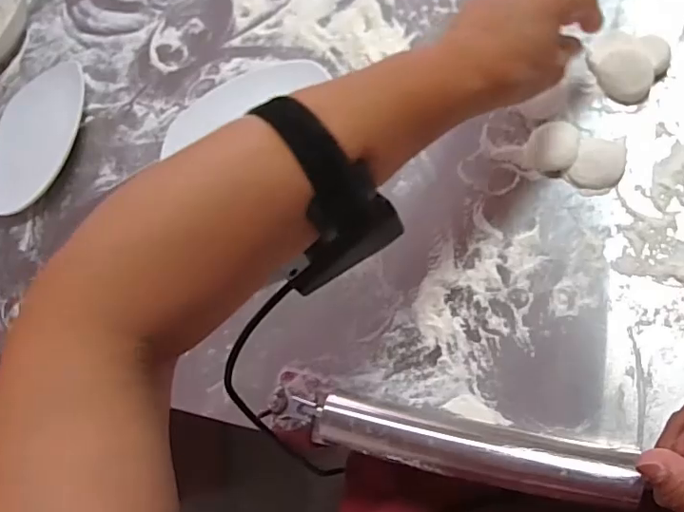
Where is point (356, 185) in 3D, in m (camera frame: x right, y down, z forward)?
(0.006, -0.033, 0.273)

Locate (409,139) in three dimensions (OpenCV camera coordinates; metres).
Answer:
(0.031, -0.056, 0.276)

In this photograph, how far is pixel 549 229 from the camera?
0.372m

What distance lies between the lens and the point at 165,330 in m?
0.216

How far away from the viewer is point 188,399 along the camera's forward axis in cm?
44.1

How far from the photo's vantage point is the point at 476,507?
1.238ft

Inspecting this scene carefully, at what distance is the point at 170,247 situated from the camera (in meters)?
0.207

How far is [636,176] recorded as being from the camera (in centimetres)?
35.7

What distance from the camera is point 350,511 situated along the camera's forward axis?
45.2 cm

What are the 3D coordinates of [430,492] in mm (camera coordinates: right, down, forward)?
(60, 174, 400)

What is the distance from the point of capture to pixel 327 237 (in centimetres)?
27.8

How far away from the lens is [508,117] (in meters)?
0.407
